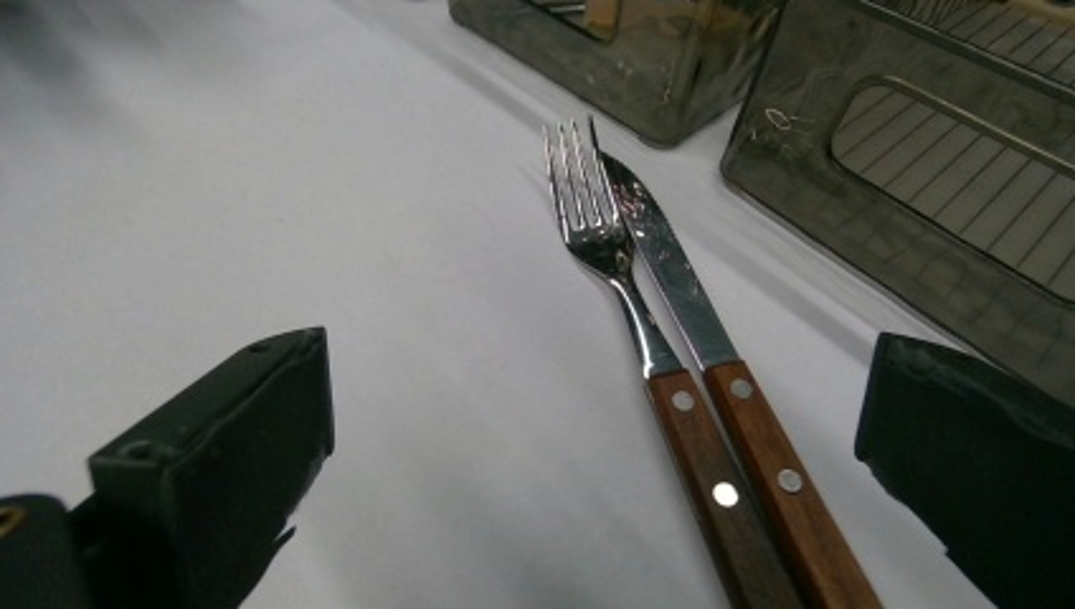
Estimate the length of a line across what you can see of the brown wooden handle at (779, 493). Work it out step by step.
Real size ≈ 1.3 cm
Opposite edges: (764, 502), (807, 479)
Apparent size = √((807 - 764)² + (502 - 479)²) = 49 px
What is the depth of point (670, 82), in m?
0.204
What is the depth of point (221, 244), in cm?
19.4
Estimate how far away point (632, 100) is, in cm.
22.1
